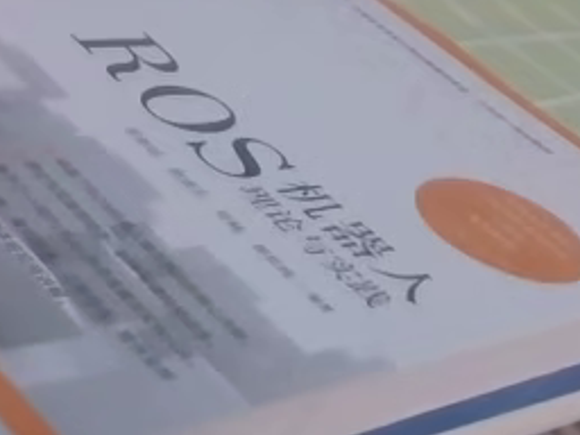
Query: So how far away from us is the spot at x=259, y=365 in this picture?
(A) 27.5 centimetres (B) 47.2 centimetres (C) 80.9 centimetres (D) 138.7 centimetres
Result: A
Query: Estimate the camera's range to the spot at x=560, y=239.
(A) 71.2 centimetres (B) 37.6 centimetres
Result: B
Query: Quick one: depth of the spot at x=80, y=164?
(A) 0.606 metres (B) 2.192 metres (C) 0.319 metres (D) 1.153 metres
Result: C
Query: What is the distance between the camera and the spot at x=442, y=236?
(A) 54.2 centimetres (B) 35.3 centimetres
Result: B
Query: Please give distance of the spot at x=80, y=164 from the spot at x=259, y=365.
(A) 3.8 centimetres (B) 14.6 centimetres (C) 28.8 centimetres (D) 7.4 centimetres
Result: D
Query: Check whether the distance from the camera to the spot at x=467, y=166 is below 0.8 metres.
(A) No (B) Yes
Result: B
